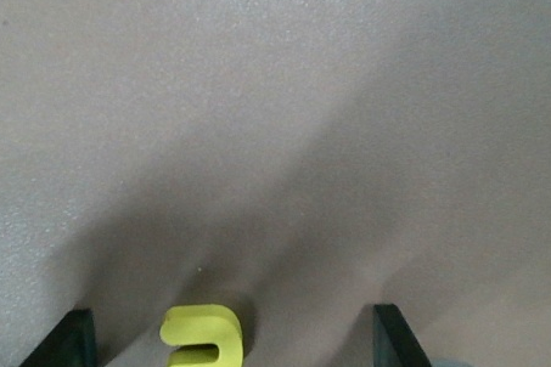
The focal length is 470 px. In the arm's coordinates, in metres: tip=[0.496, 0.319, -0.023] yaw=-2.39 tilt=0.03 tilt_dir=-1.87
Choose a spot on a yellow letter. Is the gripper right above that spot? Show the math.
Yellow letter: pixel (201, 348)
Spot straight below the gripper: (235, 312)
Gap right in the image: about -0.011 m
Gap up in the image: about -0.002 m
Image right, in the arm's axes = (cos(yaw), sin(yaw)) = (cos(-2.39), sin(-2.39)) = (-0.731, -0.683)
Image up, in the arm's axes = (-sin(yaw), cos(yaw)) = (0.683, -0.731)
Move = gap right * image right + gap up * image up = -0.011 * (-0.731, -0.683) + (-0.002) * (0.683, -0.731) = (0.007, 0.009) m
New position = tip + move = (0.496, 0.319) + (0.007, 0.009) = (0.503, 0.328) m
Length of the move = sqrt(0.007^2 + 0.009^2) = 0.011 m
Lined up (within 0.02 m)? 0.011 < 0.02, so yes
